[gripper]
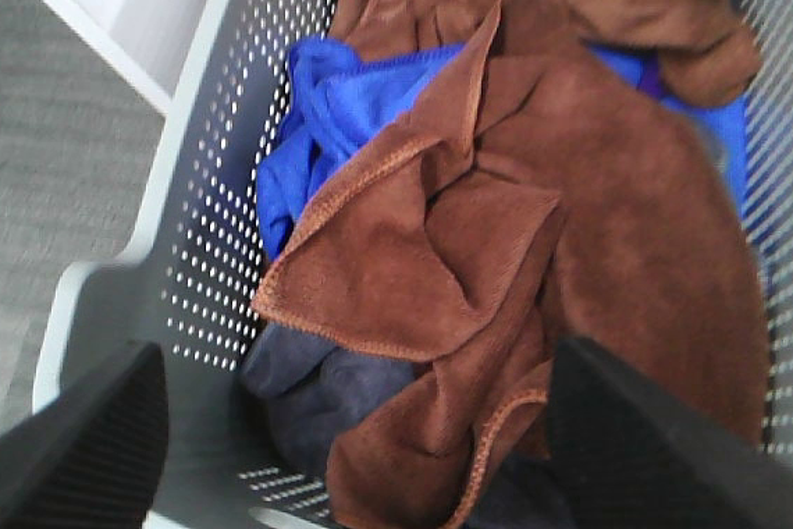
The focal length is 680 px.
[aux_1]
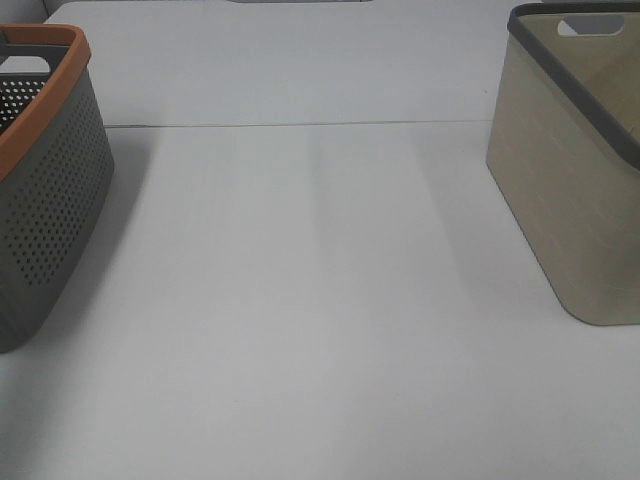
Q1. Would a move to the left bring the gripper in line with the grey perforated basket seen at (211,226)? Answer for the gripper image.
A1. yes

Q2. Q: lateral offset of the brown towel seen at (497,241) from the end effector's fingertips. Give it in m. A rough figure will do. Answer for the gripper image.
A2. 0.06 meters right

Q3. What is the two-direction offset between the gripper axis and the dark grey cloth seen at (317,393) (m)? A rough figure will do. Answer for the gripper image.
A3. 0.02 meters left; 0.13 meters down

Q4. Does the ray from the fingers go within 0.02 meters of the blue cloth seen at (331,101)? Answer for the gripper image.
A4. yes

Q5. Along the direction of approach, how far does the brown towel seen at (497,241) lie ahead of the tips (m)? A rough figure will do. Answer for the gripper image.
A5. 0.16 meters

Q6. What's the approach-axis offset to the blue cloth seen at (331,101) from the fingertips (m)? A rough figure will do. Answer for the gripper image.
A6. 0.26 meters

